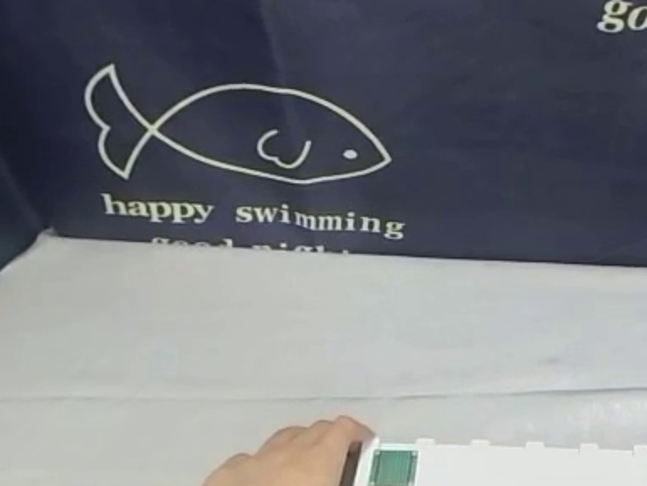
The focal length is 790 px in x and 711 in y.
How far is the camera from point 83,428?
0.616 m

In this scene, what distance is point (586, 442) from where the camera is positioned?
1.699 feet

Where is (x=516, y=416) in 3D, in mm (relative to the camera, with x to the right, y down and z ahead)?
(136, 139, 552)

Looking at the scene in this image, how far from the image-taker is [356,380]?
0.610m

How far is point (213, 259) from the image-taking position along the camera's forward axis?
0.750 meters

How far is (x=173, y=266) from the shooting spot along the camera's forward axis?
750 mm

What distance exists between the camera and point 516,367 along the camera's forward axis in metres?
0.596

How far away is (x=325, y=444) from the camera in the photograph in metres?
0.490

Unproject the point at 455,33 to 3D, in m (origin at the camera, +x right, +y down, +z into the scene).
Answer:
(0.088, -0.158, 0.538)

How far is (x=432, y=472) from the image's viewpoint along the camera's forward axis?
1.709 ft

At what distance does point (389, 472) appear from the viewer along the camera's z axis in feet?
1.737
